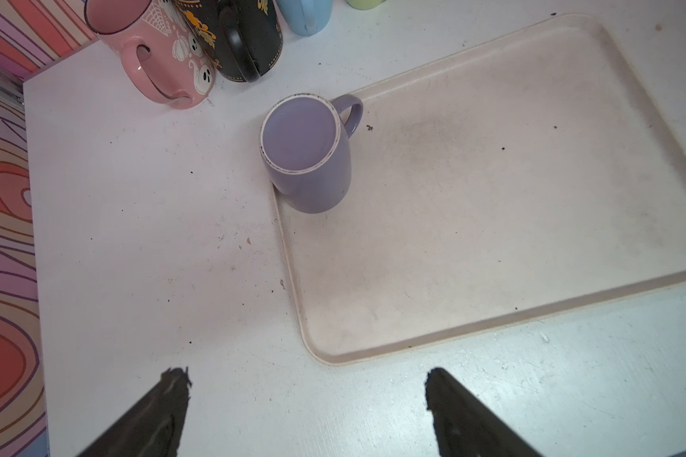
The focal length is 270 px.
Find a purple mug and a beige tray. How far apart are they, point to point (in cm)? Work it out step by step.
Purple mug: pixel (303, 134), depth ~ 23.4 cm
Beige tray: pixel (510, 212), depth ~ 26.7 cm
Gap in the image plane ~ 21.5 cm
Depth gap = 26.7 - 23.4 = 3.3 cm
Total distance = sqrt(gap in the image plane**2 + depth gap**2) = sqrt(21.5**2 + 3.3**2) = 21.8 cm
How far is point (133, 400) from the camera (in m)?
0.307
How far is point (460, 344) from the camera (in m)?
0.255
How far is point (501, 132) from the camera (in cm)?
28.4
